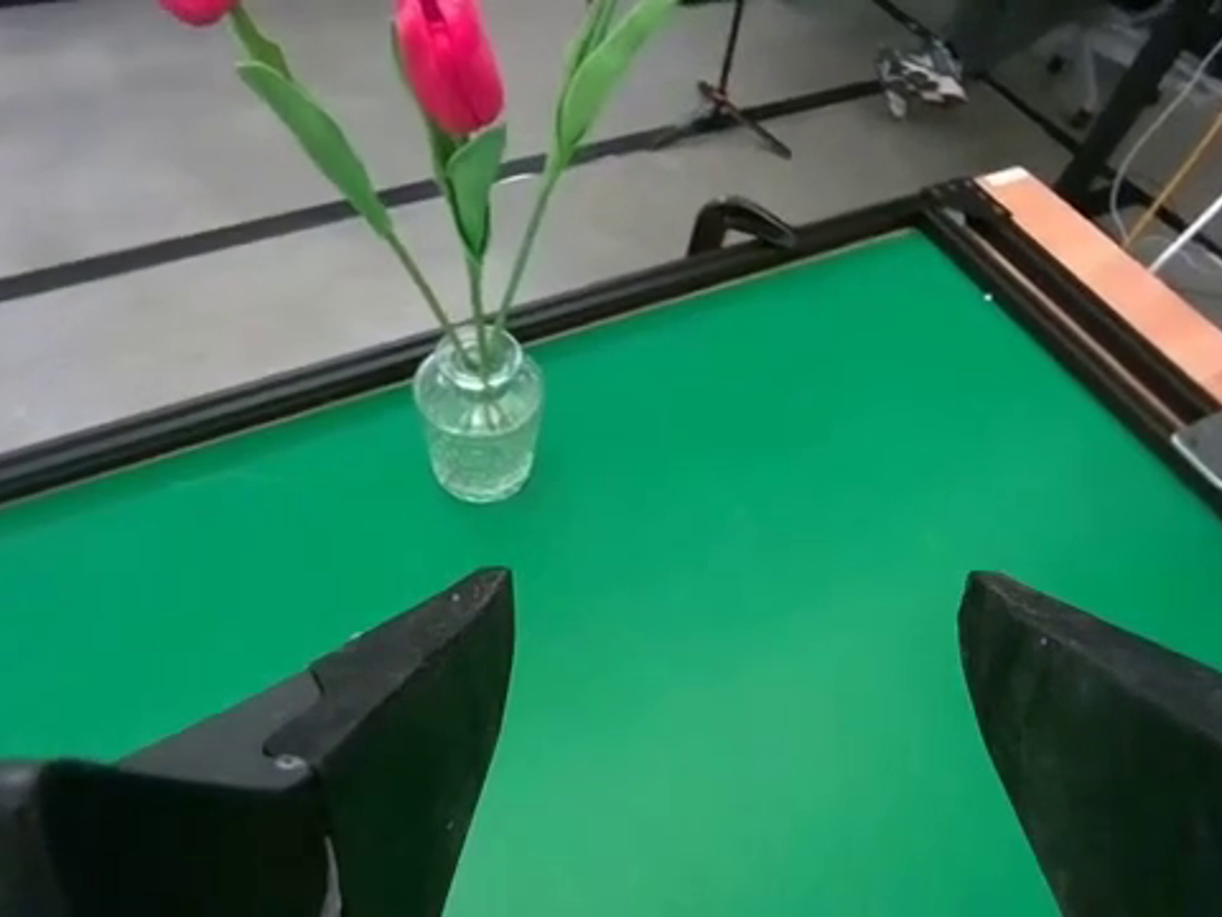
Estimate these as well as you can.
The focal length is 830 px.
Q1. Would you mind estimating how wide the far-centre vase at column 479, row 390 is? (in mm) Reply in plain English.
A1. The far-centre vase at column 479, row 390 is roughly 64 mm across.

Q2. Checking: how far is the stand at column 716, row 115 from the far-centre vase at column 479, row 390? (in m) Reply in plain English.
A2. The direct distance between the stand at column 716, row 115 and the far-centre vase at column 479, row 390 works out to 2.12 m.

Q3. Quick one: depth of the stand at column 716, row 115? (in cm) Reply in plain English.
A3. Measured from the camera, the stand at column 716, row 115 is 232 cm away.

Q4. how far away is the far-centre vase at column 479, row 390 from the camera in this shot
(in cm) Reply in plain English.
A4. The range from the camera to the far-centre vase at column 479, row 390 is 44 cm.

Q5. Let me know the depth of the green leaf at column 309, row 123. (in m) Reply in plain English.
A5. The green leaf at column 309, row 123 is at a depth of 0.31 m.

